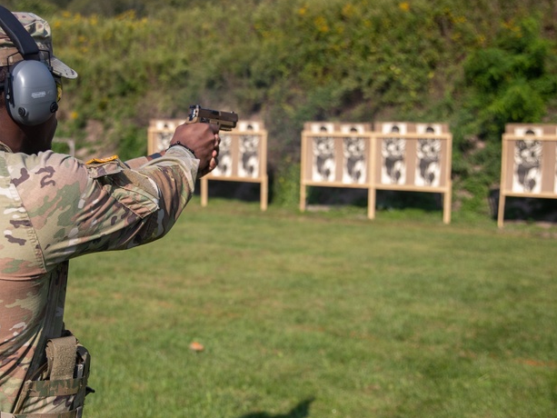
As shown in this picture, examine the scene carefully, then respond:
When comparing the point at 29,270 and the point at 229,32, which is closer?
the point at 29,270

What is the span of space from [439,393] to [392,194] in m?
9.53

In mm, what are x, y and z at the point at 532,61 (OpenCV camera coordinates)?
(4618, -2695, 13320)

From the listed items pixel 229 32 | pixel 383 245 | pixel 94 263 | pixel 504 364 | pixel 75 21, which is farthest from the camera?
pixel 75 21

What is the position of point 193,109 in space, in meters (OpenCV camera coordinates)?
(-0.30, -0.35, 2.49)

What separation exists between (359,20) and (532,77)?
3838mm

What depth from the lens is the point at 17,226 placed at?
1.81m

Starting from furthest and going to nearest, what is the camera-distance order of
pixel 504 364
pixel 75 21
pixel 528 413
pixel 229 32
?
1. pixel 75 21
2. pixel 229 32
3. pixel 504 364
4. pixel 528 413

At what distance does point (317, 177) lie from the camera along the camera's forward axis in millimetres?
14061

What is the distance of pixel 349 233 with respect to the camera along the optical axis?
11398 millimetres

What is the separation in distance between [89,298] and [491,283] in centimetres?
430

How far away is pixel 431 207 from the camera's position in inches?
542

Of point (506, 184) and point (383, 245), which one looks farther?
point (506, 184)

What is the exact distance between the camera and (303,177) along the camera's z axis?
46.1ft

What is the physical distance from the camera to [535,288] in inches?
309

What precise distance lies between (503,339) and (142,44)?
52.2ft

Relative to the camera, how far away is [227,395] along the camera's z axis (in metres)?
4.69

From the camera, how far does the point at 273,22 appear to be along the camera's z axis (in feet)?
56.4

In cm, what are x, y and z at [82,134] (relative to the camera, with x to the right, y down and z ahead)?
(-497, -187, 1804)

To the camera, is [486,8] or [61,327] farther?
[486,8]

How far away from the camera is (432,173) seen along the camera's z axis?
43.3ft

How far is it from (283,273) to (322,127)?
253 inches

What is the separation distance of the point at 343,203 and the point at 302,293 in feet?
23.8
